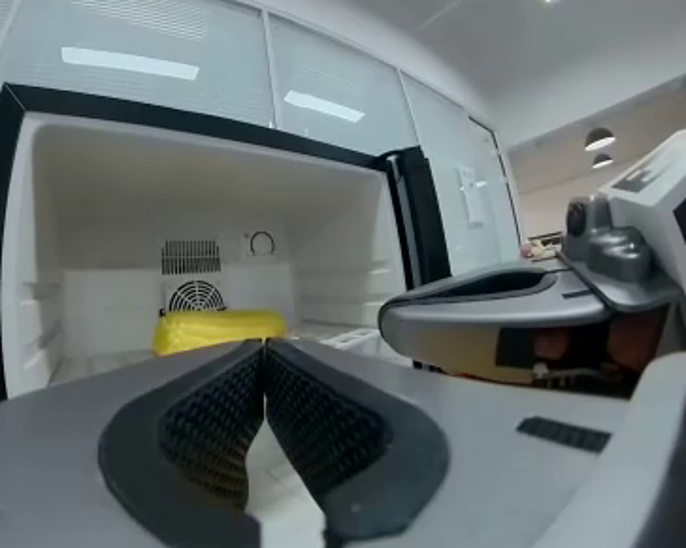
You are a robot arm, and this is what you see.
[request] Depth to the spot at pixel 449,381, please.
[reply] 0.085 m.
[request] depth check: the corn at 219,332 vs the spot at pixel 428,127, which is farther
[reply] The spot at pixel 428,127.
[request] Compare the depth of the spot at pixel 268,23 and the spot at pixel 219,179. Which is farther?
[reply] The spot at pixel 268,23.
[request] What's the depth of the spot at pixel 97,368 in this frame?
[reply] 0.226 m.
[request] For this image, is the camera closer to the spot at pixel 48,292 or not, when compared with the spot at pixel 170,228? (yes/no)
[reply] Yes.
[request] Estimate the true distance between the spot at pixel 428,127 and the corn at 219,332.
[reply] 2.042 m.
